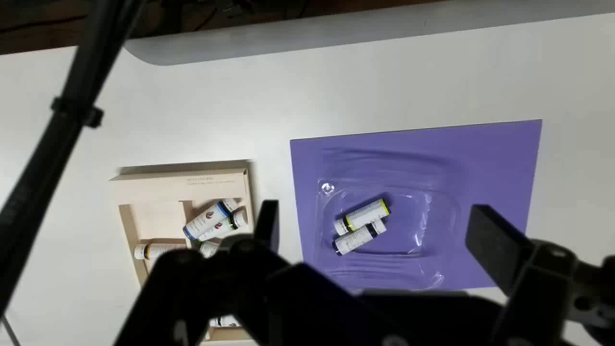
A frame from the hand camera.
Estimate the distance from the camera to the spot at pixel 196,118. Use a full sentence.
The z-distance from the camera to the spot at pixel 196,118 is 45.7 cm.

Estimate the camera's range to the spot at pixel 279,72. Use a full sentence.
The range from the camera to the spot at pixel 279,72 is 43.6 cm.

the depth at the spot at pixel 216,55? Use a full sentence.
The spot at pixel 216,55 appears at a camera distance of 43.1 cm.

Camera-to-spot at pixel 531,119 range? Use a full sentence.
The spot at pixel 531,119 has a depth from the camera of 45.8 cm.

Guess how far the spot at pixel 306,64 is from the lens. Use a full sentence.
The scene depth at the spot at pixel 306,64 is 43.3 cm.

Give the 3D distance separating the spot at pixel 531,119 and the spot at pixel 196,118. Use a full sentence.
Taking depth into account, the spot at pixel 531,119 and the spot at pixel 196,118 are 43.4 cm apart.

